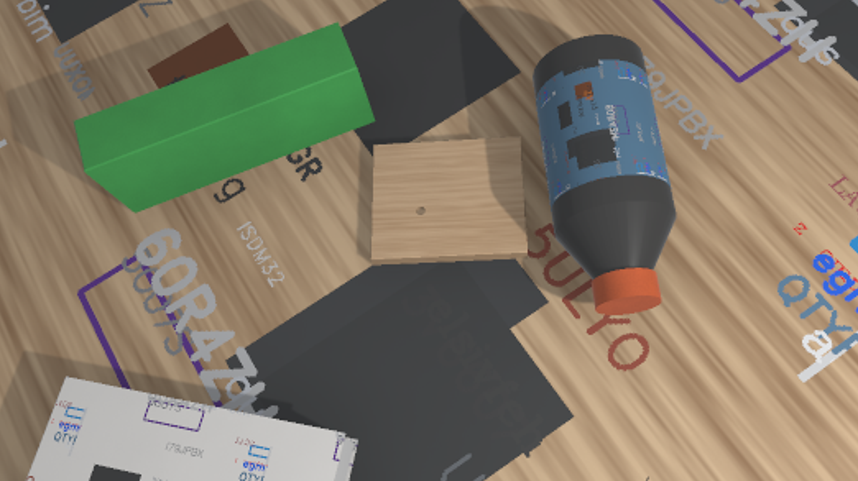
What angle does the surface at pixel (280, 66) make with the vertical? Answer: Approx. 90 degrees.
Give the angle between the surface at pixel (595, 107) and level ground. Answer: Approx. 9 degrees.
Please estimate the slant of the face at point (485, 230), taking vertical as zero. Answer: Approx. 90 degrees.
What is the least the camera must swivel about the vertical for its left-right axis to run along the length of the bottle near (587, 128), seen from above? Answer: Approx. 86 degrees.
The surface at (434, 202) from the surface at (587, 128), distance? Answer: Approx. 90 mm.
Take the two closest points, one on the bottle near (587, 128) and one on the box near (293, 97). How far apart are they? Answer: Approx. 89 mm.
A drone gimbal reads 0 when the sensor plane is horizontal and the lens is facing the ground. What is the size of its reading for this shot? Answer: Approx. 23 degrees.
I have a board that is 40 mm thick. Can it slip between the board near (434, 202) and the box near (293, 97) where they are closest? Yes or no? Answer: No.
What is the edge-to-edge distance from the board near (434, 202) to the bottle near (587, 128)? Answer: Approx. 14 mm.
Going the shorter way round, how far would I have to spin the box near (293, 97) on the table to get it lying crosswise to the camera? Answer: Approx. 21 degrees.
